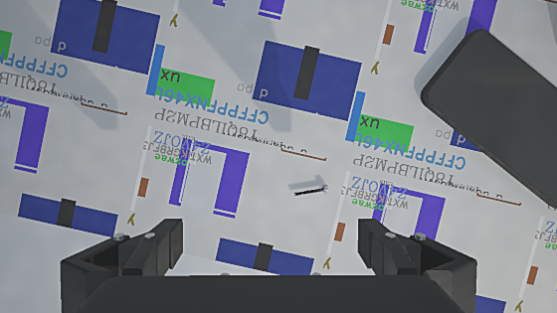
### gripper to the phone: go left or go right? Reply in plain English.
Right for the phone.

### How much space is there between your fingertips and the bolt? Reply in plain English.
The bolt is 57 millimetres away.

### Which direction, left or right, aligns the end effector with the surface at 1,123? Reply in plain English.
Hmm, left.

